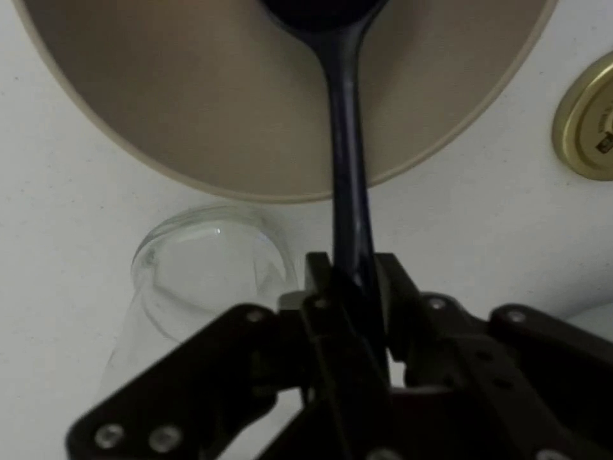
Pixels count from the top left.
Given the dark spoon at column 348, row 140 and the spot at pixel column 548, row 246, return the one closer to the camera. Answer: The dark spoon at column 348, row 140
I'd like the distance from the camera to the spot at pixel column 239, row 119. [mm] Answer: ~176 mm
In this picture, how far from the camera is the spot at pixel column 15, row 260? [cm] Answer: ~24.7 cm
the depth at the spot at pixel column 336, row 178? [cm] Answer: ~15.5 cm
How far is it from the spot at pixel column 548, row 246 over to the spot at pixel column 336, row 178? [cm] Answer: ~18.2 cm
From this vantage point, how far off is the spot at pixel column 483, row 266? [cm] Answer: ~28.4 cm
